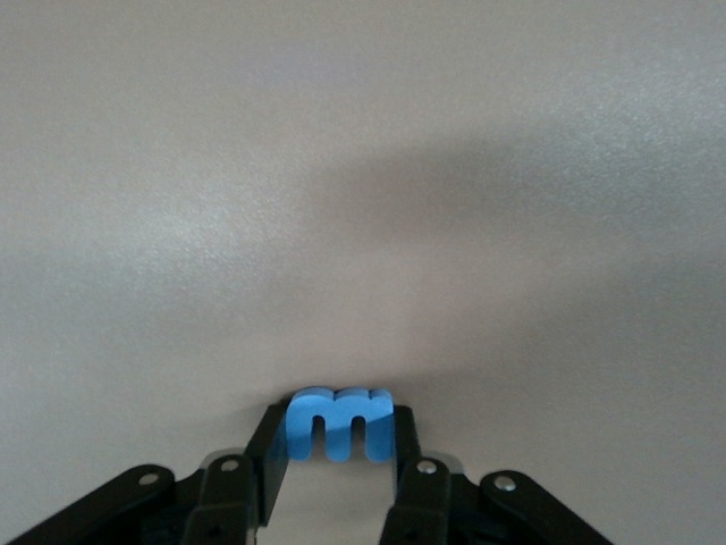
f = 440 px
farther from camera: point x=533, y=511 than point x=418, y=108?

No.

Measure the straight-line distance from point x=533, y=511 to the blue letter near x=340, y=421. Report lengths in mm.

69

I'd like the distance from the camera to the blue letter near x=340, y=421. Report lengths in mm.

149

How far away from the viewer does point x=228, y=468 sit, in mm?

115

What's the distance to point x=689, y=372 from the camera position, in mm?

149

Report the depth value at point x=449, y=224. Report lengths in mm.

146

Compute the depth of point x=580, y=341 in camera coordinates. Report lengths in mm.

150

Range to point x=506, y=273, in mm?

147

